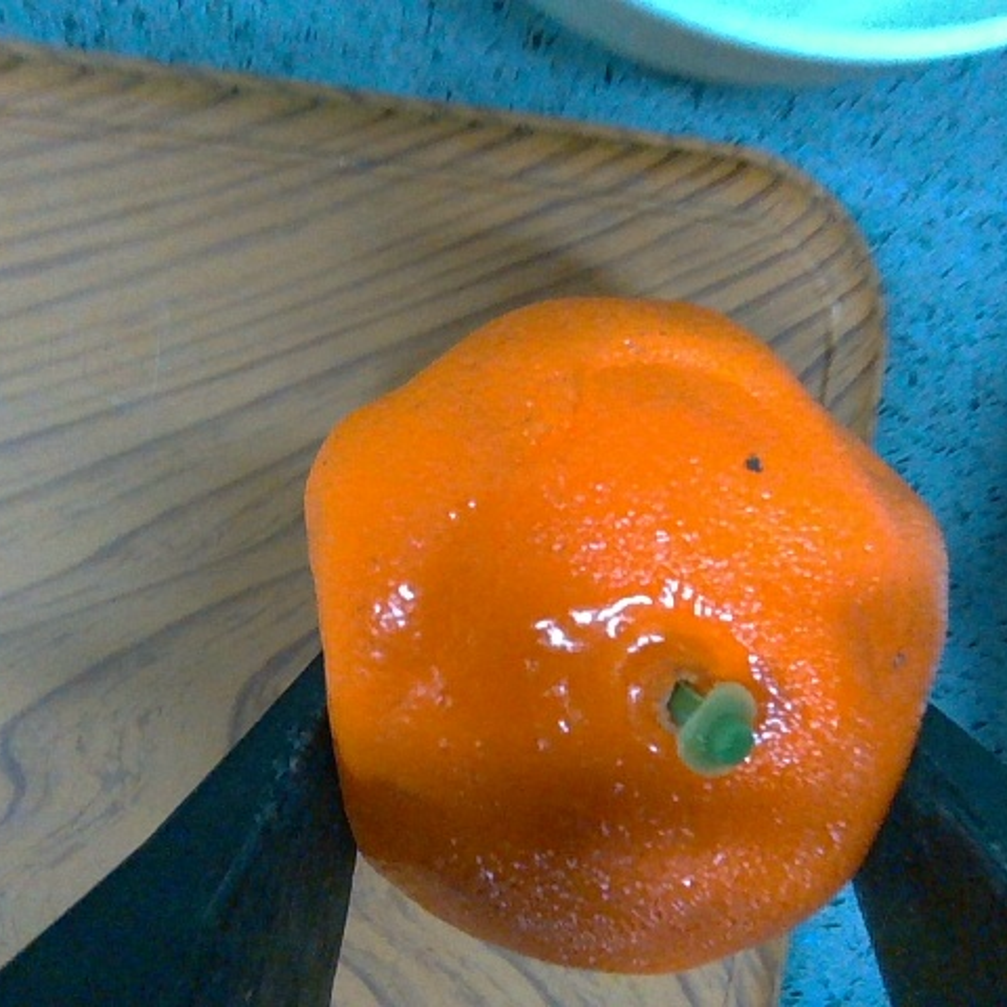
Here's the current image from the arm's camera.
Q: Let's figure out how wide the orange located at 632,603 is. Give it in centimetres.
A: 5.7 centimetres
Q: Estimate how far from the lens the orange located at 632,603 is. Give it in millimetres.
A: 70 millimetres
